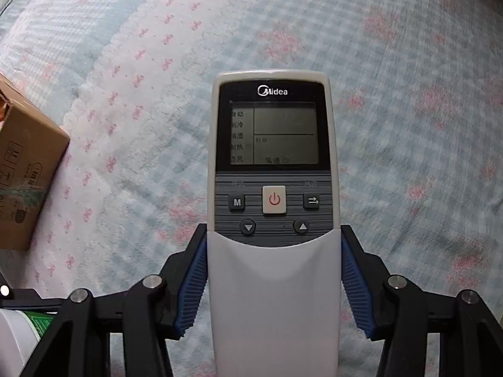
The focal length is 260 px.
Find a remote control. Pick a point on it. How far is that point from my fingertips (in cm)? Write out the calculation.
Where the fingertips would meet: at (275, 232), depth ≈ 12.9 cm
Remote control: at (272, 214), depth ≈ 10.2 cm
Forward = object depth - fingertip depth = 10.2 - 12.9 = -2.7 cm
Right of the fingertips ≈ -0.1 cm
Down from the fingertips ≈ -1.5 cm
Straight-line distance = √(forward² + right² + down²) = √((-2.7)² + (-0.1)² + (-1.5)²) = 3.1 cm
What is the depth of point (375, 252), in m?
0.18
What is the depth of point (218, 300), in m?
0.09
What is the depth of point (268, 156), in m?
0.11
